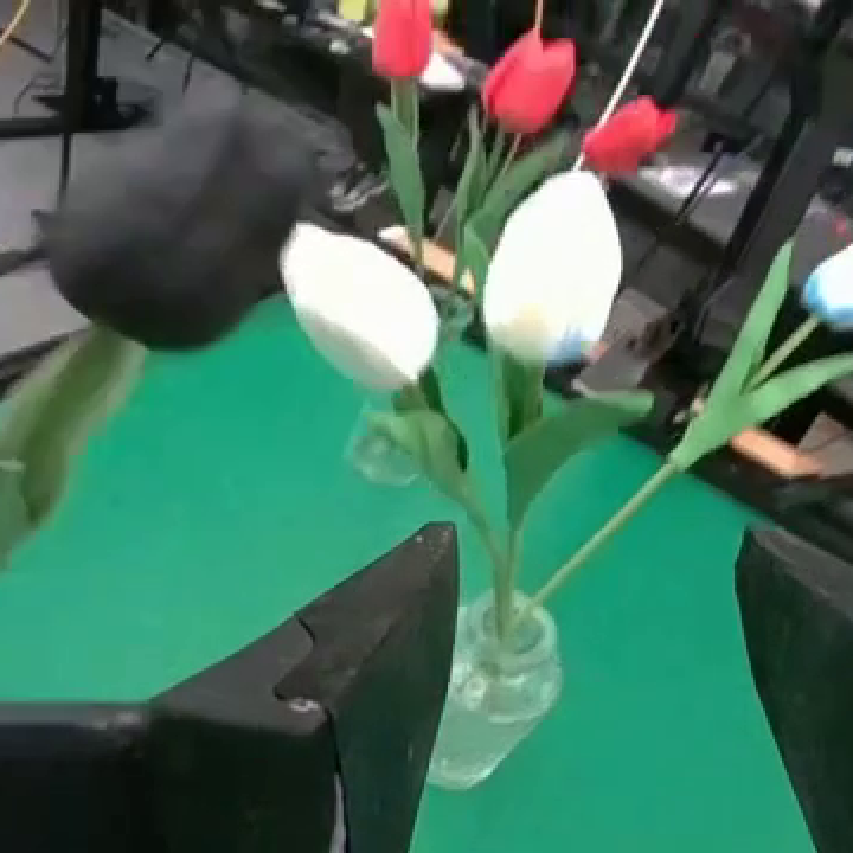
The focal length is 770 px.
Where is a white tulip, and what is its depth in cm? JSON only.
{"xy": [358, 297], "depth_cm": 17.9}
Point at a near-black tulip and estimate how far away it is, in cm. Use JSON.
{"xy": [176, 221], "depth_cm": 11.7}
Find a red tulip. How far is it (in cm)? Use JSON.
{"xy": [529, 81], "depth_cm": 38.0}
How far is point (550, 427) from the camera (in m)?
0.221
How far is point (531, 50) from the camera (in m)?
0.395
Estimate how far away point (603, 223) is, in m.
0.182
